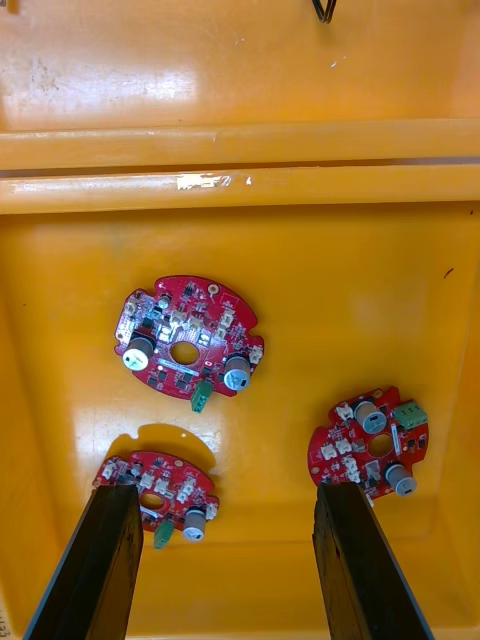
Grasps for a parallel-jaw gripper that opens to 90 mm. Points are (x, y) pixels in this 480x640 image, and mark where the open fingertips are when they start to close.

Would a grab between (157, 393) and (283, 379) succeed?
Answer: Yes

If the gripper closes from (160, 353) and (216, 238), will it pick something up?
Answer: No

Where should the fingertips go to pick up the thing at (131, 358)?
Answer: [[228, 268], [228, 399]]

